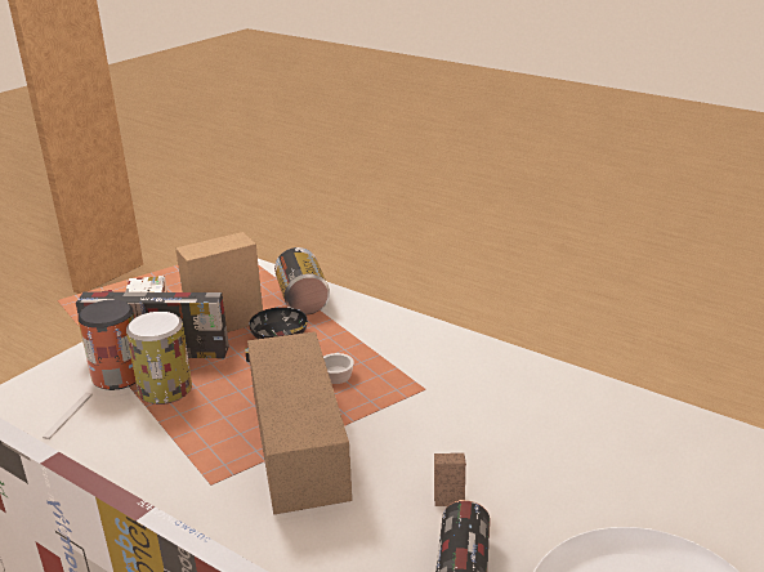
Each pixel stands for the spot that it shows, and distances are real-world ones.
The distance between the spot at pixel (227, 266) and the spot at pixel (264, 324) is 4.6 in.
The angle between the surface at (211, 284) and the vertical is 0 deg.
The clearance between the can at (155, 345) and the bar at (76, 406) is 2.5 in.
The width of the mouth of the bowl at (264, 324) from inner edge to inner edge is 3.5 in.
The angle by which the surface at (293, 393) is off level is 0 deg.
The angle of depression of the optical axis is 28 deg.
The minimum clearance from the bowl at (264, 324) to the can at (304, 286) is 0.3 in.
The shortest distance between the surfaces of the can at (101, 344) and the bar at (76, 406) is 0.5 in.
